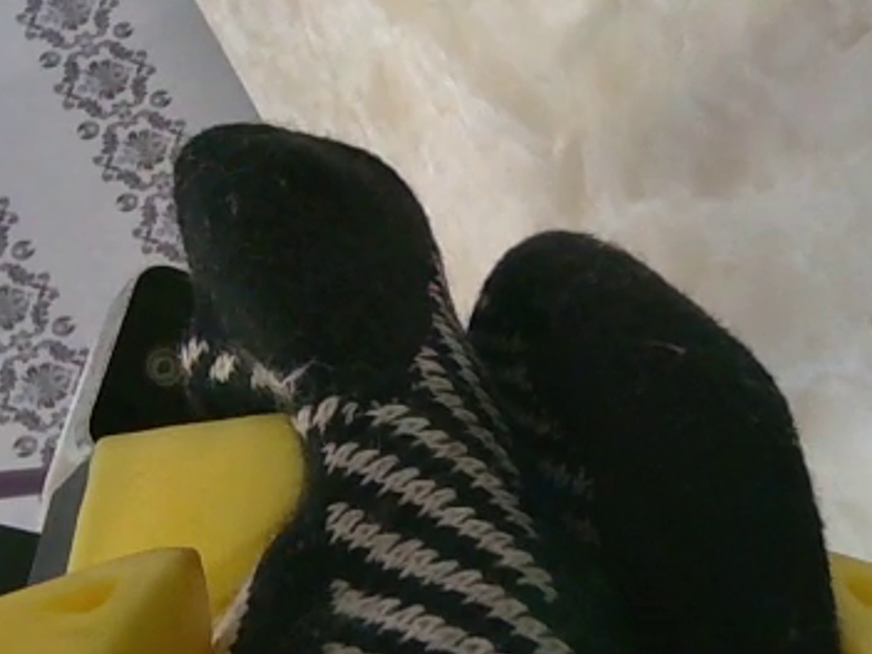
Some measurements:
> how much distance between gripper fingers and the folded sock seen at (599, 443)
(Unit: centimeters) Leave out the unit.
1.9
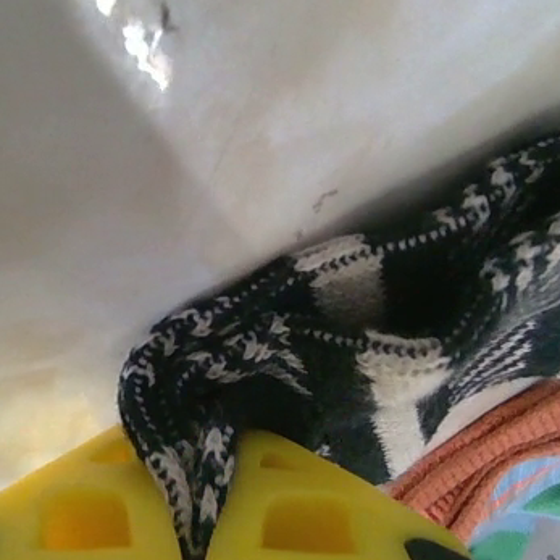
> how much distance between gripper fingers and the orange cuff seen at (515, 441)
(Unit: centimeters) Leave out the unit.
15.7
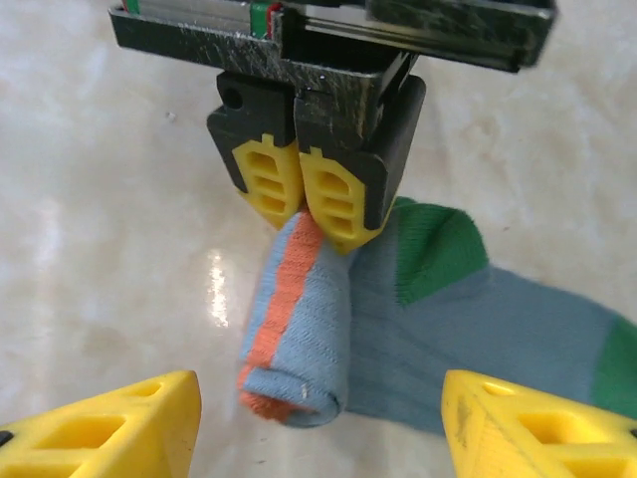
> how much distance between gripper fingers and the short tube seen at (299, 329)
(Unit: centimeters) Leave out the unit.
3.5
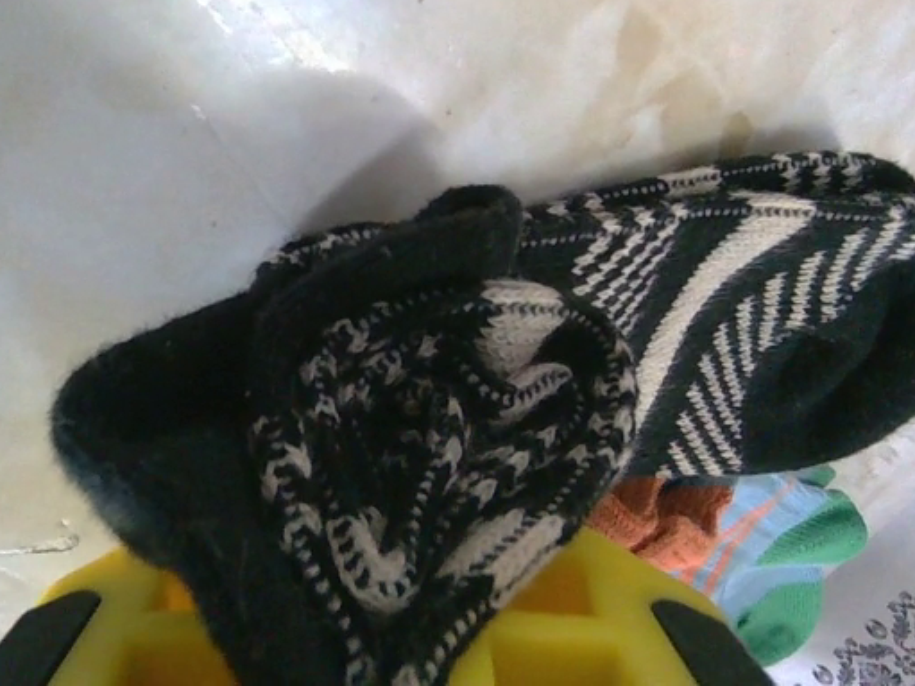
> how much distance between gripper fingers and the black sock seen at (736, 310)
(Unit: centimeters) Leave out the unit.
6.8
